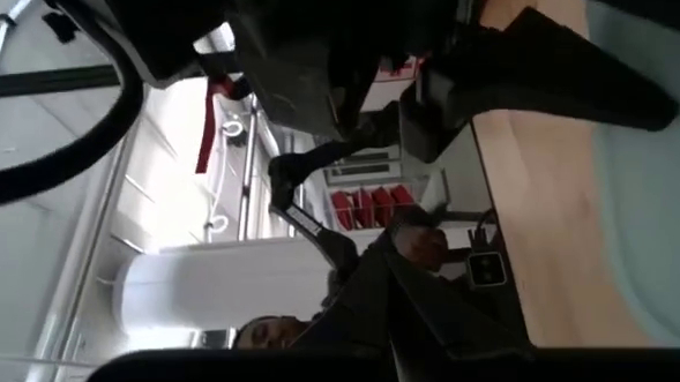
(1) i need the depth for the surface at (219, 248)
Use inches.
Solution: 103.9 inches.
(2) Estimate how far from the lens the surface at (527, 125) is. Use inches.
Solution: Its depth is about 15.5 inches.
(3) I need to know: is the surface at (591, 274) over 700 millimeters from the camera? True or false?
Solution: false
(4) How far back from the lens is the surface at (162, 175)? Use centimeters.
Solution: The camera is 319.8 centimeters from the surface at (162, 175).
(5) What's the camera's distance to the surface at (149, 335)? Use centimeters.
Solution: Maybe 278.1 centimeters.
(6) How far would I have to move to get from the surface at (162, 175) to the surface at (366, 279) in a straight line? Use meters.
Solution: It comes to 3.463 meters.
